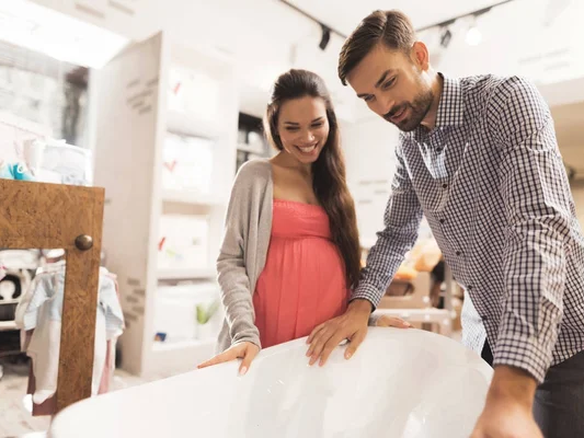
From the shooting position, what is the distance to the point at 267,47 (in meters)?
3.05

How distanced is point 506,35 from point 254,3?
1790 millimetres

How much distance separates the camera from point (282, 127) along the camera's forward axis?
1.05m

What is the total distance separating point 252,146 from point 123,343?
1659 millimetres

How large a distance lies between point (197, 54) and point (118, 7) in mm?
464

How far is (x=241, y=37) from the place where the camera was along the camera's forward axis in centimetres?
290

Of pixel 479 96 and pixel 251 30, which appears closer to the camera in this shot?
pixel 479 96

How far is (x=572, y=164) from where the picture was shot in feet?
24.6

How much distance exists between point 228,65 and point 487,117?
2.06 m

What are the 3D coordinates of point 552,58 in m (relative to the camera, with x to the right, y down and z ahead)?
(1.73, -1.07, 2.80)

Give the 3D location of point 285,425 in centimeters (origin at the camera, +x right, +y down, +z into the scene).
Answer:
(-1, 38, 78)

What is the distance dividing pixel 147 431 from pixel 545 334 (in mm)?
550

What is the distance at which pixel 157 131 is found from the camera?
216 centimetres

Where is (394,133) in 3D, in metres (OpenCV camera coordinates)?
(0.82, -0.69, 3.40)

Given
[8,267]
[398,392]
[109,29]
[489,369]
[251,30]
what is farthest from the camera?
[251,30]

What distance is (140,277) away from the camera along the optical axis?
84.4 inches

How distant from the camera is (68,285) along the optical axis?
2.68 feet

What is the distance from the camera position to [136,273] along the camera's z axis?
7.14ft

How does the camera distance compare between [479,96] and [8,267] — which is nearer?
[479,96]

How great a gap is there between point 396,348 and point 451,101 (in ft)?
1.67

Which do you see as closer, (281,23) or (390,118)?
(390,118)

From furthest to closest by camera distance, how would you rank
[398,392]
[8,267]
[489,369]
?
1. [8,267]
2. [398,392]
3. [489,369]

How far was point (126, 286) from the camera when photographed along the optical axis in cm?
223
